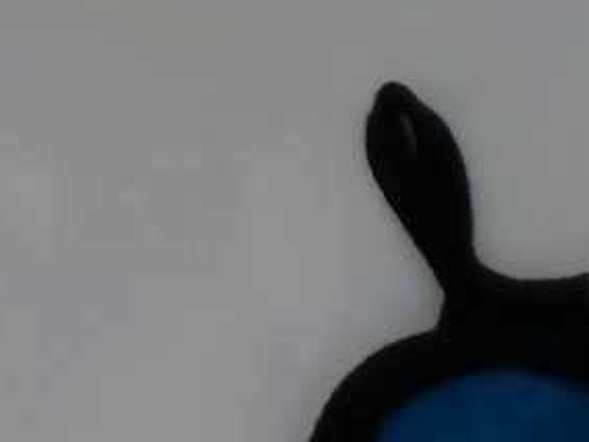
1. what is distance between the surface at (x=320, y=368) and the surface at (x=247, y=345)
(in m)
0.015 meters
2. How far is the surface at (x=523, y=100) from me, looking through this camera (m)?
0.276 meters
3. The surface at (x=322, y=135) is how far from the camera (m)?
0.273 meters
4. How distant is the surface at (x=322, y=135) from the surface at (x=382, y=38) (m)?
0.029 meters
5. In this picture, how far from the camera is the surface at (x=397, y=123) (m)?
0.266 meters
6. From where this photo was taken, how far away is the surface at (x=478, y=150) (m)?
0.270 meters
